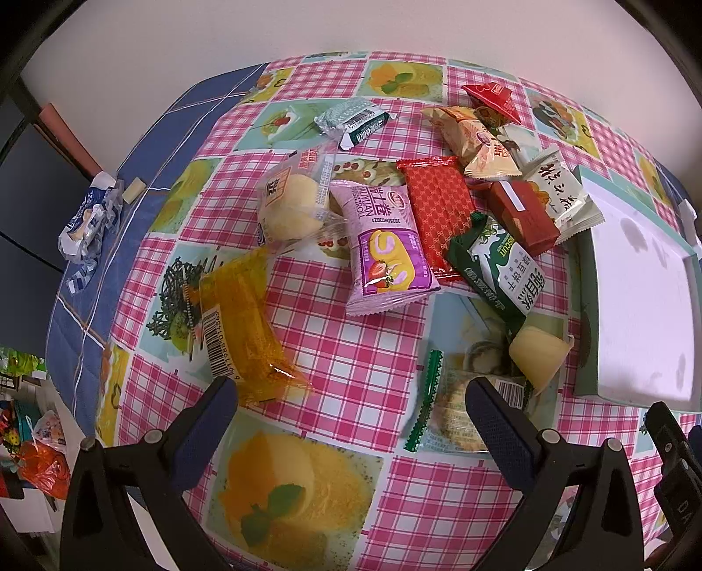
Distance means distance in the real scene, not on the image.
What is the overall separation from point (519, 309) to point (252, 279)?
17.9cm

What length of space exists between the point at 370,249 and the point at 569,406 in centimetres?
19.4

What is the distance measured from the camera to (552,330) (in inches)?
6.55

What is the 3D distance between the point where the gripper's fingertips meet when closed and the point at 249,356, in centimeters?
6.1

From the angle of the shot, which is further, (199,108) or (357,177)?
(199,108)

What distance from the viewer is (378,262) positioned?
0.528 feet

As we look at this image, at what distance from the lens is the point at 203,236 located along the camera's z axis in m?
0.23

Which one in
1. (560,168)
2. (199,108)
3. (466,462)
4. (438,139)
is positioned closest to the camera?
(466,462)

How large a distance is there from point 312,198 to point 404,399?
150 millimetres

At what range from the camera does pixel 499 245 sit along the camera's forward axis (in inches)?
6.25

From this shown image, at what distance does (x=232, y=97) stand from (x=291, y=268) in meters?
0.38

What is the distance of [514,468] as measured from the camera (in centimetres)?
6.0

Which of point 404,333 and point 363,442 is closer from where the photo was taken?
point 363,442

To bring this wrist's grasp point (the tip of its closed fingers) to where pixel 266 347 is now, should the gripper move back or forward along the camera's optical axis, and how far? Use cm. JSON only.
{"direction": "forward", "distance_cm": 2.6}

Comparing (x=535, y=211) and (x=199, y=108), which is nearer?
(x=535, y=211)

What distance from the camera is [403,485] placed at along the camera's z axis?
14.5 centimetres

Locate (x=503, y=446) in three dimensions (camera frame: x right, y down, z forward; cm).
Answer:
(5.1, 4.9, 7.0)

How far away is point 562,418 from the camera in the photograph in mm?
143

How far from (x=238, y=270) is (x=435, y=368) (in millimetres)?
142

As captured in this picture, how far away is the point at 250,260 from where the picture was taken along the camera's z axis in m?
0.17

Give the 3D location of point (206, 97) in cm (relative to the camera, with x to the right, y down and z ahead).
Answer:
(-27.6, -39.3, 35.6)

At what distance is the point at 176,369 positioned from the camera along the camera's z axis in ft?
0.62

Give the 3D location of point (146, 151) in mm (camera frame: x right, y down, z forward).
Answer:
(-368, -271, 327)

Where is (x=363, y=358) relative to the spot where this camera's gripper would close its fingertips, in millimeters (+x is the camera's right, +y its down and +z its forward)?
(10, 4, 49)

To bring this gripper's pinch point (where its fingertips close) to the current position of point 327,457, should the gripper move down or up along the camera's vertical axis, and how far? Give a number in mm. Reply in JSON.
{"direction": "down", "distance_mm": 69}

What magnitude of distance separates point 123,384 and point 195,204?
20.4 centimetres

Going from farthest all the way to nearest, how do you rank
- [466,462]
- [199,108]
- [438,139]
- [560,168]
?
[199,108] > [438,139] > [560,168] > [466,462]
